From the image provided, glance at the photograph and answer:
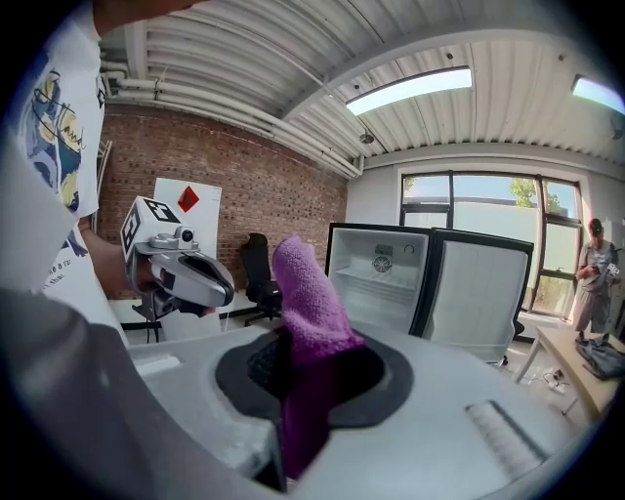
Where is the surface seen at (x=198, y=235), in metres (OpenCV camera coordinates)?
(-0.861, -0.088, 0.923)

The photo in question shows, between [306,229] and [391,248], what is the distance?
6.098ft

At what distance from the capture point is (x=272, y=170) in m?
1.841

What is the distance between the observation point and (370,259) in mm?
680

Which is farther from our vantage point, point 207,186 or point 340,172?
point 340,172

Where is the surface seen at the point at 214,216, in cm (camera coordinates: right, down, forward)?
(-77.9, -24.3, 99.7)

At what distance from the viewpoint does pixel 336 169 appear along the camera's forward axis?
2.464m

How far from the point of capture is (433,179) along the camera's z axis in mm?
2047

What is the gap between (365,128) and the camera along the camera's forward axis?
5.475 ft

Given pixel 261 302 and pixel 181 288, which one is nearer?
pixel 181 288

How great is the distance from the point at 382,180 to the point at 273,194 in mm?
1994

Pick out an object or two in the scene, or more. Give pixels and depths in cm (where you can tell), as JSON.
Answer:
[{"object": "fridge", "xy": [380, 278], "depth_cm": 55.0}, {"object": "cloth", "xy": [308, 312]}]

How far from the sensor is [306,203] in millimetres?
2316

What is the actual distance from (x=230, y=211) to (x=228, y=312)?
124.3cm

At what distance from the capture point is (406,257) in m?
0.575

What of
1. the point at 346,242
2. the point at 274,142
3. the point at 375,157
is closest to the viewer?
the point at 346,242

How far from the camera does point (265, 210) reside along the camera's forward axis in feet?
6.104

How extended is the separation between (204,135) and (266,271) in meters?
1.778
